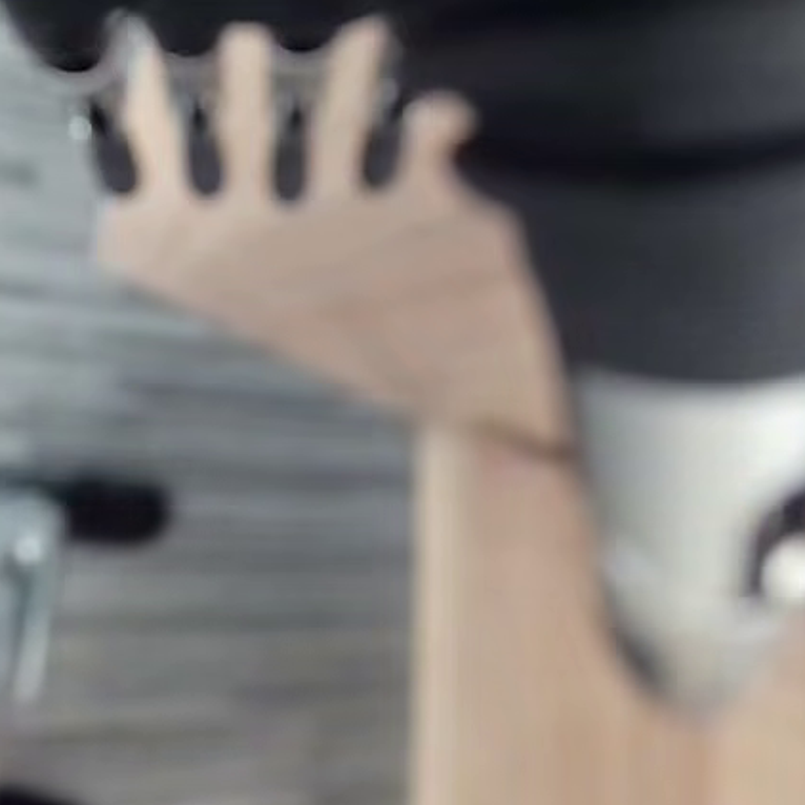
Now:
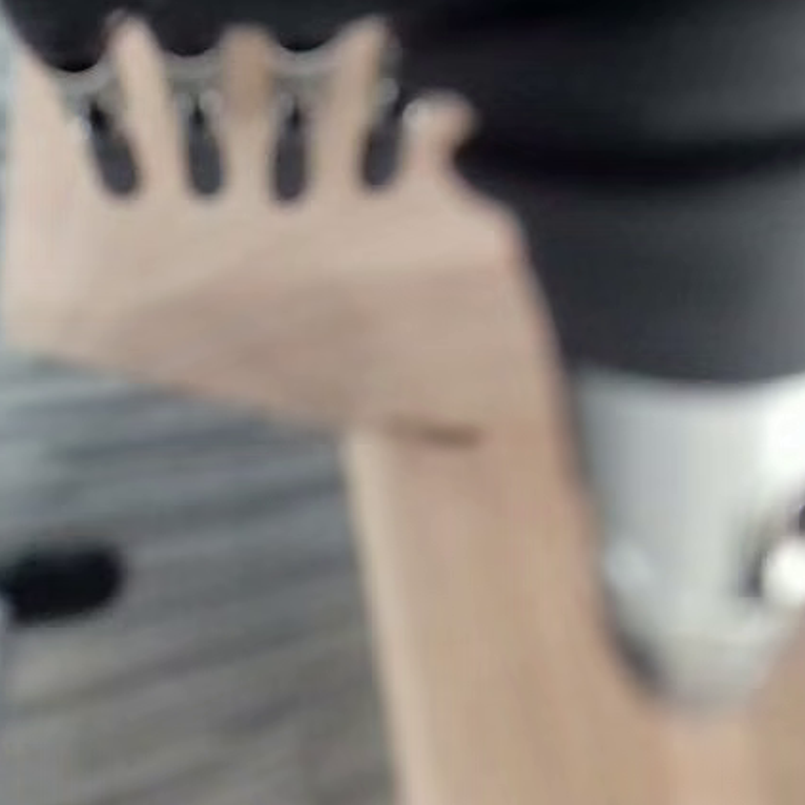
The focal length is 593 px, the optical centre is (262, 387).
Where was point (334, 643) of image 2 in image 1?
[368, 634]
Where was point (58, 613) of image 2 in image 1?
[102, 537]
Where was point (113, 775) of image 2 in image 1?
[126, 708]
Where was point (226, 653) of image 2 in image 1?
[257, 616]
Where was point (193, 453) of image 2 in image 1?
[261, 410]
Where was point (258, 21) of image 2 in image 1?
on the gripper
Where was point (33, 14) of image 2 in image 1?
on the gripper
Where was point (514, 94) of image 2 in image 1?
on the gripper
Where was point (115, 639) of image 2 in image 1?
[151, 576]
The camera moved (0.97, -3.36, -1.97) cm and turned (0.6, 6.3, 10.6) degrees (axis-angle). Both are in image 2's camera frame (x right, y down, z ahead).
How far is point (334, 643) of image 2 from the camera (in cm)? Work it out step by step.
Match in image 1: (368, 634)
Lens distortion: small
Without the rotation = (368, 634) rotated by (-0.6, -6.3, -10.6) degrees = (346, 619)
Shift in y = 619 - 643 = -24 px
Pixels from centre = 619 - 387 = 232 px
Depth = (focal length * move down - pixels from centre * move ahead) / shift = (593 * (-3.36) - 232 * (-1.97)) / (-24) = (-1992.48 - (-457.04)) / (-24) = -1535.44 / (-24) = 64.0 cm
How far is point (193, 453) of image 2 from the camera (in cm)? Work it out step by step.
Match in image 1: (261, 410)
Lens distortion: small
Without the rotation = (261, 410) rotated by (-0.6, -6.3, -10.6) degrees = (201, 422)
Shift in y = 422 - 453 = -31 px
Pixels from centre = 422 - 387 = 35 px
Depth = (focal length * move down - pixels from centre * move ahead) / shift = (593 * (-3.36) - 35 * (-1.97)) / (-31) = (-1992.48 - (-68.95)) / (-31) = -1923.53 / (-31) = 62.0 cm
